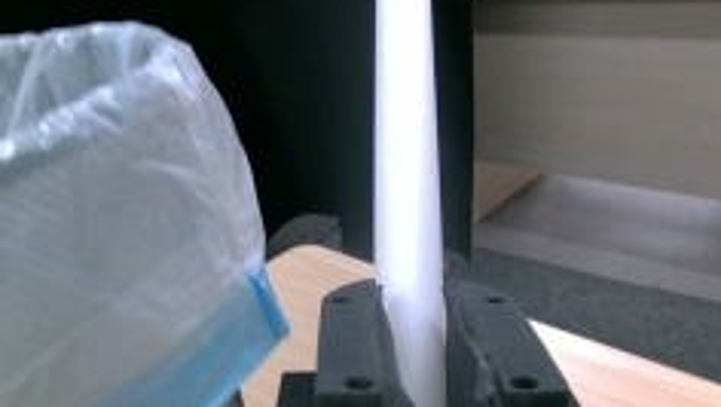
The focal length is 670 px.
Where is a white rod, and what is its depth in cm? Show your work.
Pixel: (404, 160)
Opposite edges: (378, 205), (439, 203)
Span in pixels = sqrt((439 - 378)^2 + (205 - 203)^2) = 61 px
Real span: about 1.1 cm
Depth = focal length * real span / span in pixels = 670 * 1.1 / 61 = 12.1 cm
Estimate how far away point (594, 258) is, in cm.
181.4
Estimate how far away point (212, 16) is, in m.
1.390
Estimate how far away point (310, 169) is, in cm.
155.4
